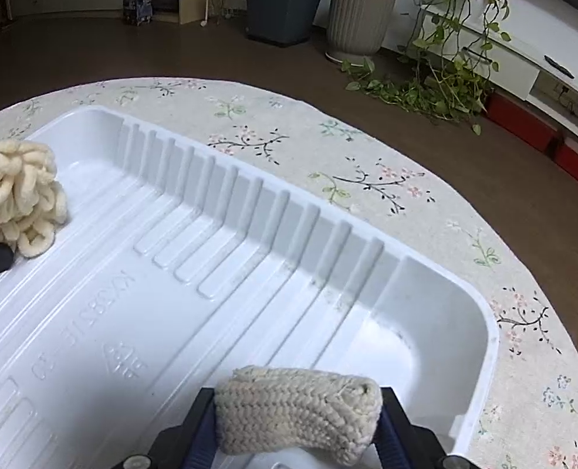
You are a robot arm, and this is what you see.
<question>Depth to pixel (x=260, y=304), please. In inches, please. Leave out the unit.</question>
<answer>6.0</answer>
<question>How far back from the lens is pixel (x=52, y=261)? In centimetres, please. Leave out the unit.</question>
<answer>15.4</answer>
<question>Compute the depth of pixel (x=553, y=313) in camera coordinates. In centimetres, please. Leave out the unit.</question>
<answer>17.0</answer>
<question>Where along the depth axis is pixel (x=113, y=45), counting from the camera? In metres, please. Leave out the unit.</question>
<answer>1.692</answer>
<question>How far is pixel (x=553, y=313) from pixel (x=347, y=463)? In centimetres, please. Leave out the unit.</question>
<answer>16.5</answer>
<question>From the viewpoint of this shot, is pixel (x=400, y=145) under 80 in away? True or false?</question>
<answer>true</answer>
